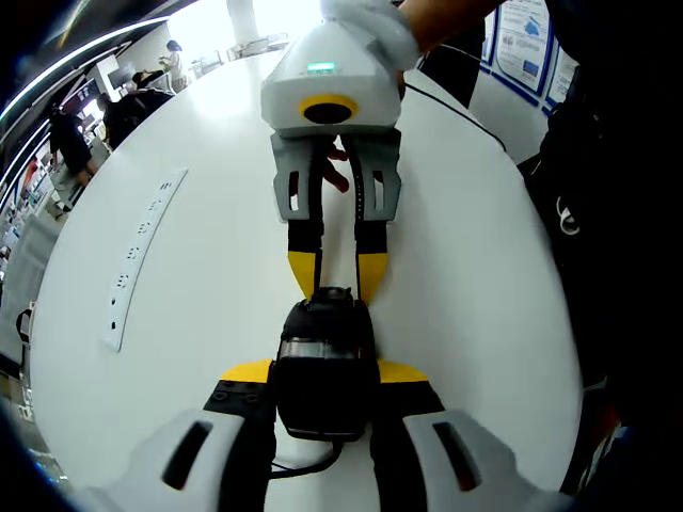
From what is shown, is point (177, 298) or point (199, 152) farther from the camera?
point (199, 152)

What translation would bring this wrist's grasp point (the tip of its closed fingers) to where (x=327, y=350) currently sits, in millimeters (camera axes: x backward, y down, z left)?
(32, -21, 6)

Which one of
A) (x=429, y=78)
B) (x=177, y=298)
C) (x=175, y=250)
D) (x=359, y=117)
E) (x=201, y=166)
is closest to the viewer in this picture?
(x=359, y=117)

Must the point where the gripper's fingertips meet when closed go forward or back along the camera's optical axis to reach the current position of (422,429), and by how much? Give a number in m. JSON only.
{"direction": "back", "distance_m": 0.068}

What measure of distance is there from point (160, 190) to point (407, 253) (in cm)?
37.6

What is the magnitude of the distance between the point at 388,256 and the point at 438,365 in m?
0.107

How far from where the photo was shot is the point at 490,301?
174 millimetres

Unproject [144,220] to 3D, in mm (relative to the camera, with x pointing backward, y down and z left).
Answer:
(-247, -55, 283)

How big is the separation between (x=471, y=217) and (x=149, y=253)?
0.396 metres

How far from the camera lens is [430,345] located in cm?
16.1

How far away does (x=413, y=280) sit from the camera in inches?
7.47

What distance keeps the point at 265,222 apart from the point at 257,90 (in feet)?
1.727

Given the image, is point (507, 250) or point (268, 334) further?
point (507, 250)

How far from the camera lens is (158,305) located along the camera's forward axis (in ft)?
0.601

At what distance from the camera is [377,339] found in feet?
0.546

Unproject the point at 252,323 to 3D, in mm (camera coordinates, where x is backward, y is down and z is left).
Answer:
(-176, 56, 68)

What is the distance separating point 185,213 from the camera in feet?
0.801

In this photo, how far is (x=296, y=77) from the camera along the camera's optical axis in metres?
0.074

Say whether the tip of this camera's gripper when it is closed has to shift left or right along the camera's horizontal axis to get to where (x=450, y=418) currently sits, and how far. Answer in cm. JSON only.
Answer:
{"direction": "right", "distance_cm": 3.4}

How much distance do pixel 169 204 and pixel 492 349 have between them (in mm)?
428

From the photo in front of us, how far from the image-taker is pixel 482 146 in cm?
30.5

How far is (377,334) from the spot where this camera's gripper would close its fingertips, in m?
0.062

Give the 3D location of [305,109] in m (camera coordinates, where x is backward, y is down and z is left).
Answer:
(-0.091, -0.071, 0.013)

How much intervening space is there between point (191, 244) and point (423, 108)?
0.493 meters

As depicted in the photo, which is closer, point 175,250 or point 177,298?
point 177,298

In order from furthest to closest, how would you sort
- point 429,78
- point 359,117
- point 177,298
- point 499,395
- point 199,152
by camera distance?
point 429,78 → point 199,152 → point 177,298 → point 499,395 → point 359,117

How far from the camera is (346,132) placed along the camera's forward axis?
135mm
